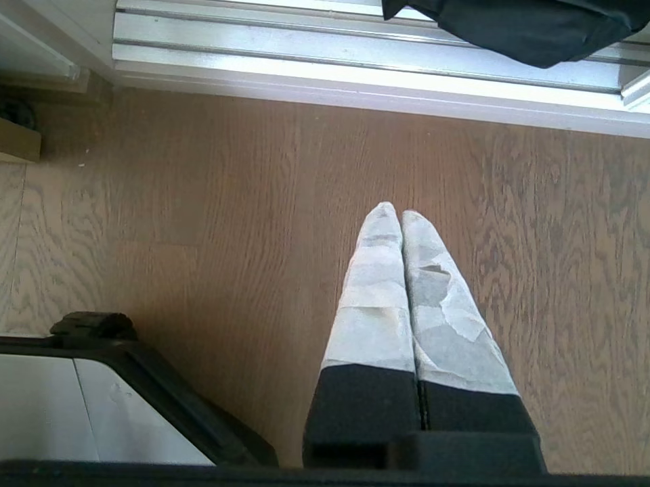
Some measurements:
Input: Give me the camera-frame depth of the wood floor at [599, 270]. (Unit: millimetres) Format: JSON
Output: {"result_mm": 582}
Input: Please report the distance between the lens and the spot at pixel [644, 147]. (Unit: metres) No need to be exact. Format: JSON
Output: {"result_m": 0.58}
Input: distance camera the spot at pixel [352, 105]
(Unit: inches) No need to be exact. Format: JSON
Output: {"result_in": 24}
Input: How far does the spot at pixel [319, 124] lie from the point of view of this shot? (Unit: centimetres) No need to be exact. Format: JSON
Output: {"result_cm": 61}
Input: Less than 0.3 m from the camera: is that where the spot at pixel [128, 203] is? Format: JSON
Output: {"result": false}
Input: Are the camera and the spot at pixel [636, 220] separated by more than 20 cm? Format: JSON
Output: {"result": true}
